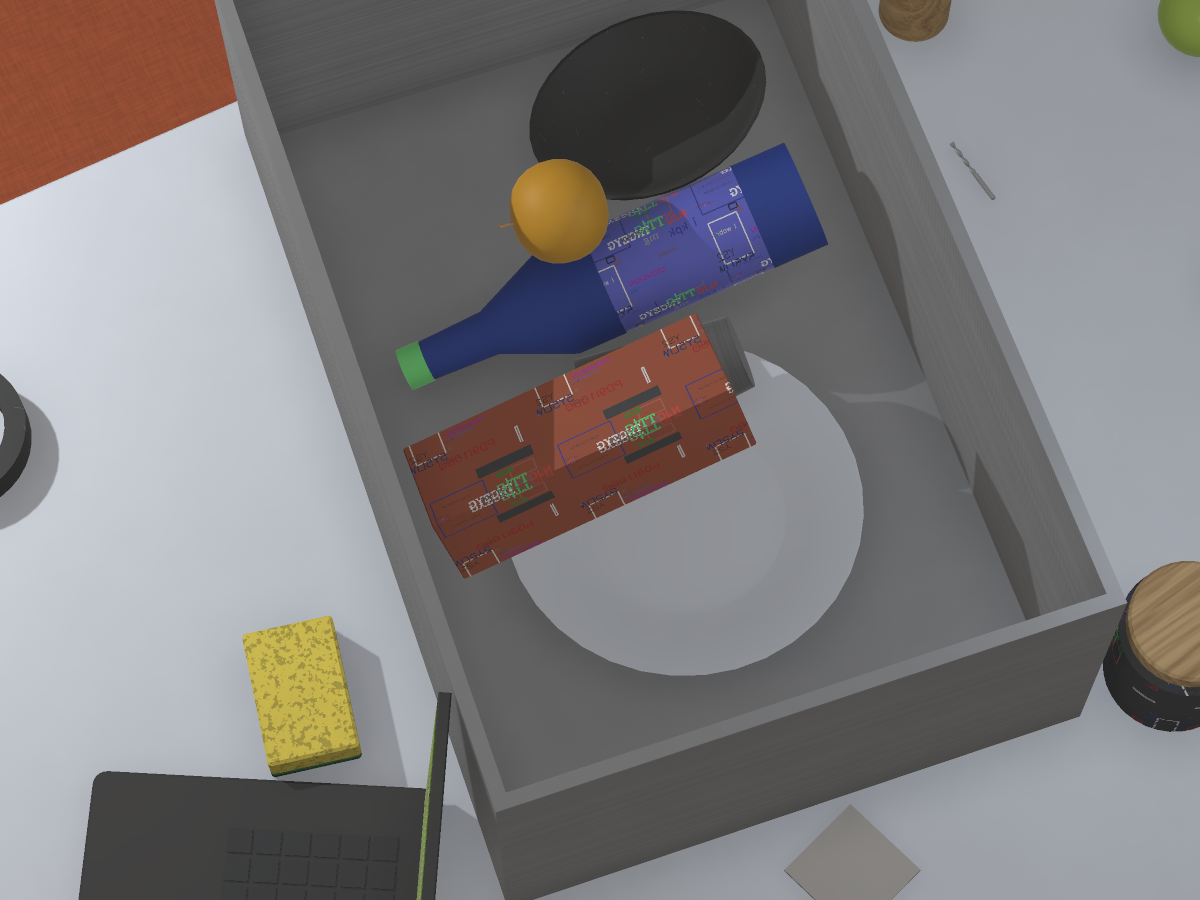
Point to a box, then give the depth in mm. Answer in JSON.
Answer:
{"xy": [578, 446], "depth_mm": 2075}

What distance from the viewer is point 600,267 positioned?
86.44 inches

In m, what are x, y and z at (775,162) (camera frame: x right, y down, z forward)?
(0.118, -0.194, 2.197)

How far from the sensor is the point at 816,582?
7.142ft

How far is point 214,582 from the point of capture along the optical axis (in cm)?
220.2

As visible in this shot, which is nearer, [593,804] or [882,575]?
[593,804]

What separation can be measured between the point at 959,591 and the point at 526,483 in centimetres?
32.2

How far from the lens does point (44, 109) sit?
3296mm

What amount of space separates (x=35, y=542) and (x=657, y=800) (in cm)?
49.3

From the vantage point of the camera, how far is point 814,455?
2.215 metres

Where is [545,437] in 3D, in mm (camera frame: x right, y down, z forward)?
(-35, -8, 2087)

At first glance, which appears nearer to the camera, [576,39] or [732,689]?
[732,689]

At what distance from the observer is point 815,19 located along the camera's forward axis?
2.238 metres

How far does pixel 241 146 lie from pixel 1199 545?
2.398 feet

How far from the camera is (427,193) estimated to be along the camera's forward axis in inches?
90.99

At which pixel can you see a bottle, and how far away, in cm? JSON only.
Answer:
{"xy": [638, 269], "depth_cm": 219.3}

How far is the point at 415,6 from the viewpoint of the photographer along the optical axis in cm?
223.4

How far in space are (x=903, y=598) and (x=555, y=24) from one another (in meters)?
0.485

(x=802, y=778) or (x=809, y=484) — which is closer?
(x=802, y=778)
